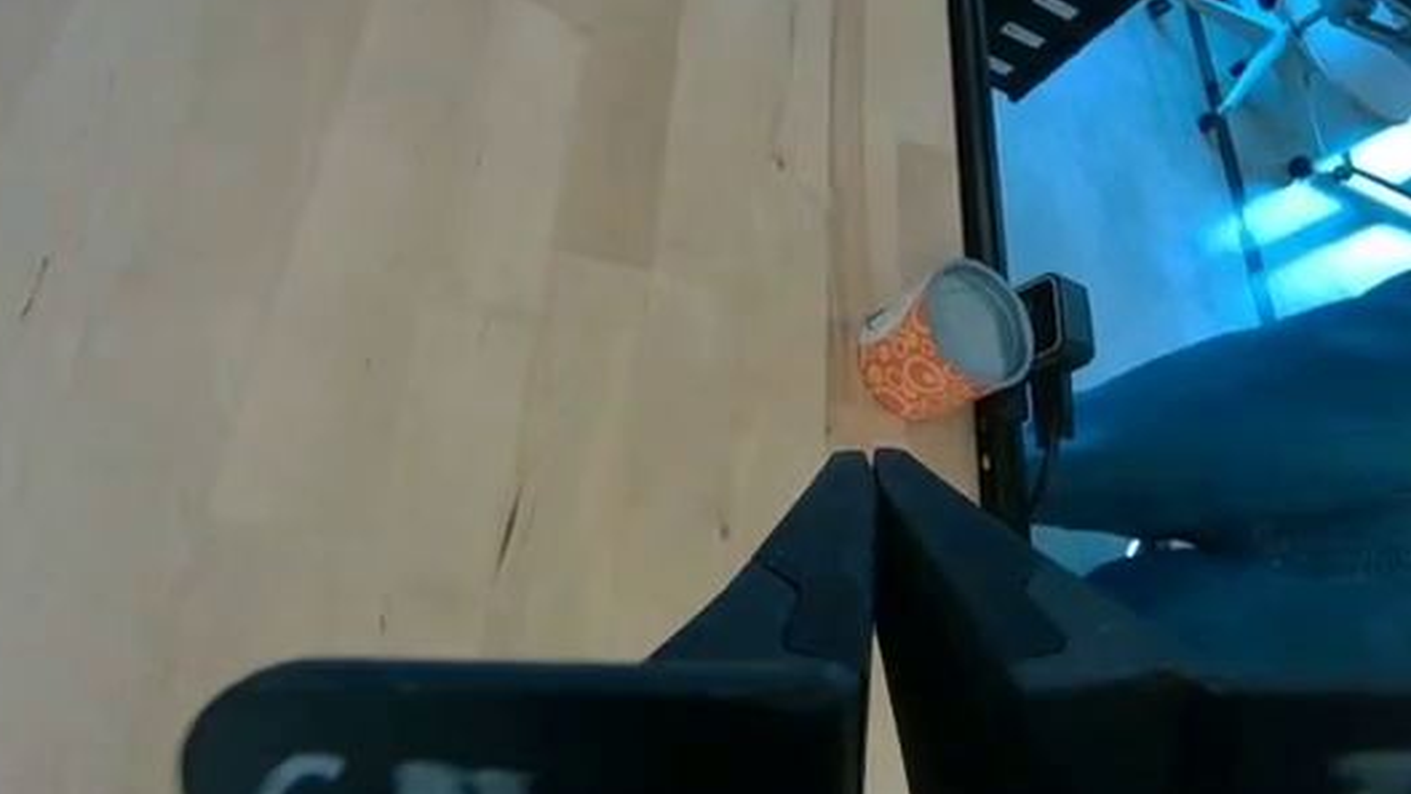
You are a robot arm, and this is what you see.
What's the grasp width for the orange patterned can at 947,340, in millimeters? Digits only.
58
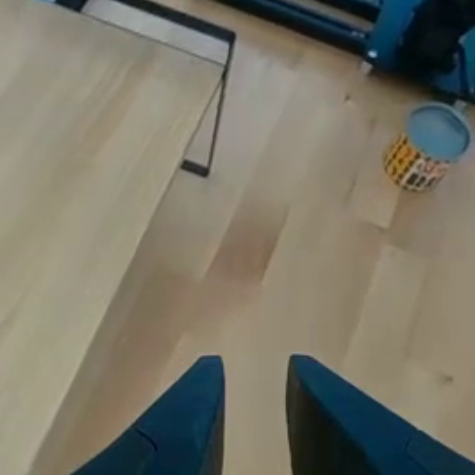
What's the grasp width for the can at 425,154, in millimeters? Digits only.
56
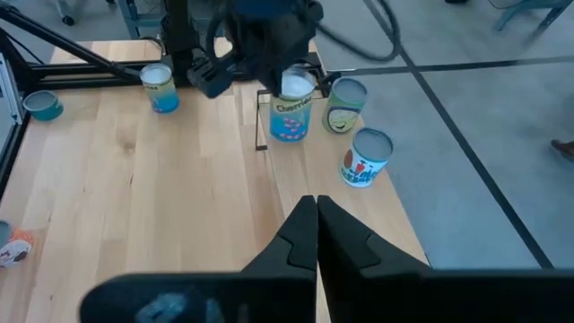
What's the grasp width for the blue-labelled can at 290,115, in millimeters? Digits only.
64
